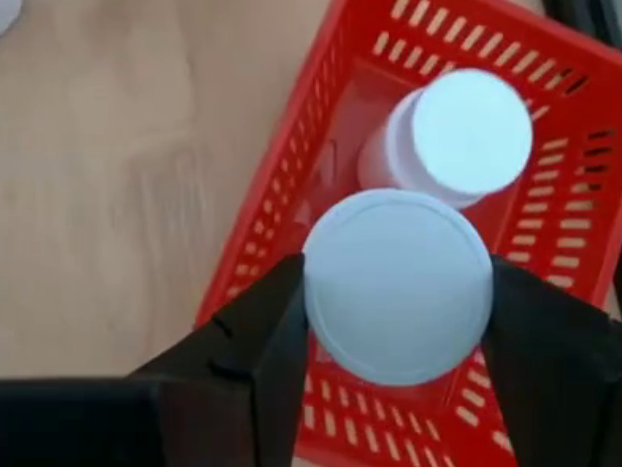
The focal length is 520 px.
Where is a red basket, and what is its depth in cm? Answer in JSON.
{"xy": [413, 26], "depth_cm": 18.2}
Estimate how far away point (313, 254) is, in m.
0.09
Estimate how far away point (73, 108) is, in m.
0.19
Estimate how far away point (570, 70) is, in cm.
17.7
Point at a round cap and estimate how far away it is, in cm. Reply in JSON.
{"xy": [399, 266], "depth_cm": 9.0}
